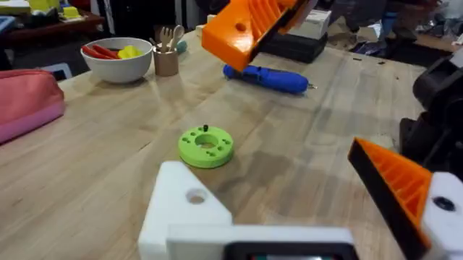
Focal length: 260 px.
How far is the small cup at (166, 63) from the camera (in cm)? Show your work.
Real span ≈ 5.8 cm
Opposite edges: (166, 52), (166, 76)
Span in the image = 76 - 52 = 24 px
Depth = focal length * real span / span in the image = 260 * 5.8 / 24 = 62.8 cm
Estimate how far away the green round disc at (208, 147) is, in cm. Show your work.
Real span ≈ 8.5 cm
Opposite edges: (179, 147), (233, 147)
Span in the image = 233 - 179 = 54 px
Depth = focal length * real span / span in the image = 260 * 8.5 / 54 = 40.9 cm
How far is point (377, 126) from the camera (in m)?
0.526
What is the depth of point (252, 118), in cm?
52.4
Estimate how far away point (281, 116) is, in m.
0.535
